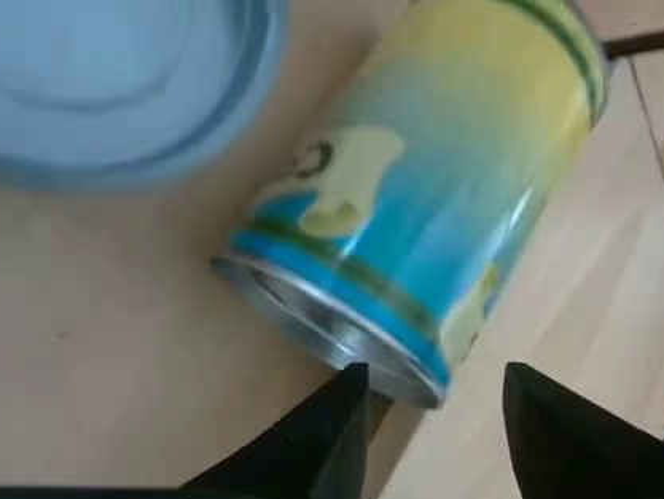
Find the gripper displacement, left-right and up-down in the camera view, that aligns it with the teal-and-yellow can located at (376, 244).

I'd say 1.2 cm to the left and 2.9 cm up.

